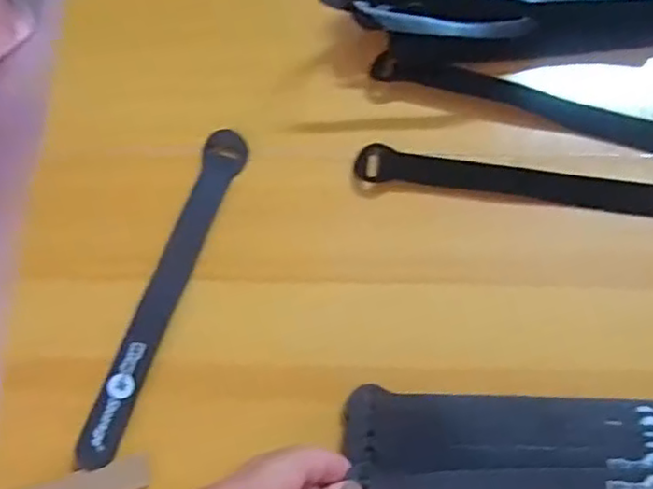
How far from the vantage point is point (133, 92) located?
1.370ft

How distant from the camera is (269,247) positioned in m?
0.37

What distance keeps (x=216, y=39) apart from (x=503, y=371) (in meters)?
0.28

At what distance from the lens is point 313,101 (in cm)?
39.2

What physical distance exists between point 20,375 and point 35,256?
67 mm

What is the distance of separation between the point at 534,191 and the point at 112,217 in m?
0.26

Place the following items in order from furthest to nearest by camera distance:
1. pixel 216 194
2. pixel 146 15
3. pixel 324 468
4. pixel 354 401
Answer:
1. pixel 146 15
2. pixel 216 194
3. pixel 354 401
4. pixel 324 468

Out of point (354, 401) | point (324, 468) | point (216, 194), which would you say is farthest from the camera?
point (216, 194)

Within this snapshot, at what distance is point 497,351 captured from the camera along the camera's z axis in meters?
0.34

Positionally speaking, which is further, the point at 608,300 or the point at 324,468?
the point at 608,300

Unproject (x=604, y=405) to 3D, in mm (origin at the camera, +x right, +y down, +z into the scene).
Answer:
(147, 85, 328)

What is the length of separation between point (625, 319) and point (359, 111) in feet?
0.65

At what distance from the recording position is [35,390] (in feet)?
1.18

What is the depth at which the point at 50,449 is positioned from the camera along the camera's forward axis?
357 mm

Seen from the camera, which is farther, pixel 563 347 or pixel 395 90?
pixel 395 90

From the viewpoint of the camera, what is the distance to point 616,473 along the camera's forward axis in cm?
31.4

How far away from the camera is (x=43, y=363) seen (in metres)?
0.36

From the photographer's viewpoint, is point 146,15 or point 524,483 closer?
point 524,483

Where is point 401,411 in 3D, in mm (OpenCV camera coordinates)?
(40, 90, 339)

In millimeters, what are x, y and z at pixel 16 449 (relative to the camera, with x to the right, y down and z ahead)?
(-167, 111, 349)

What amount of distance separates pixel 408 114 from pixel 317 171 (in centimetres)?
6.4

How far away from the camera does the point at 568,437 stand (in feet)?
1.06

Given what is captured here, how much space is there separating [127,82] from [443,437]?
289 millimetres
